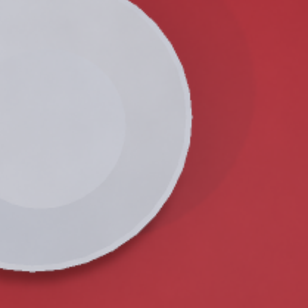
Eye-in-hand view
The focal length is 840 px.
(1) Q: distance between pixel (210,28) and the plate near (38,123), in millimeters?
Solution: Estimated: 109 mm.
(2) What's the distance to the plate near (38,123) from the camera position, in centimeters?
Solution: Looks like 45.3 cm.
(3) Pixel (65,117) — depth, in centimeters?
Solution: Around 45.4 cm.
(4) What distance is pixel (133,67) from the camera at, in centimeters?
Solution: Its depth is about 45.3 cm.
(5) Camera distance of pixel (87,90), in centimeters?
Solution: Pixel (87,90) sits about 45.7 cm away.
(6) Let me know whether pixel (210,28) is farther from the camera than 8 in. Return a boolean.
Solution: true
